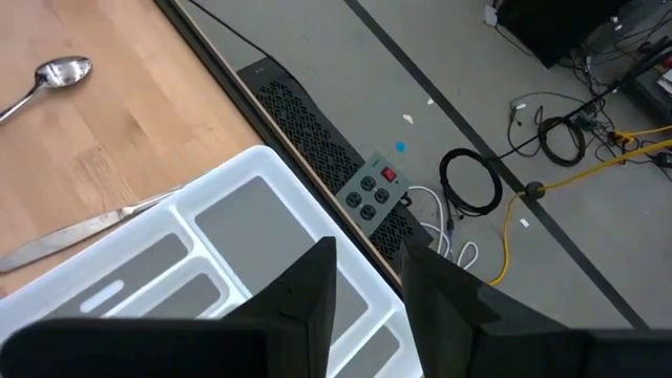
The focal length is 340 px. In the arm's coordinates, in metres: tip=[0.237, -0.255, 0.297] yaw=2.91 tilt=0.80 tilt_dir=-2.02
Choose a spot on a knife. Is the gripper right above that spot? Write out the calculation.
Knife: at (74, 234)
Where the gripper would land: (286, 314)
Offset right in the picture ≈ -0.226 m
Offset up in the picture ≈ 0.072 m
Picture right, in the arm's axes = (cos(yaw), sin(yaw)) = (cos(2.91), sin(2.91)) = (-0.973, 0.230)
Picture up, in the arm's axes = (-sin(yaw), cos(yaw)) = (-0.230, -0.973)
Move = offset right × picture right + offset up × picture up = -0.226 × (-0.973, 0.230) + 0.072 × (-0.230, -0.973) = (0.203, -0.122) m
Goal = tip + move = (0.237, -0.255) + (0.203, -0.122) = (0.440, -0.377) m
Length of the move = √(0.203² + (-0.122)²) = 0.237 m
Lined up (within 0.02 m)? 0.237 ≥ 0.02, so no
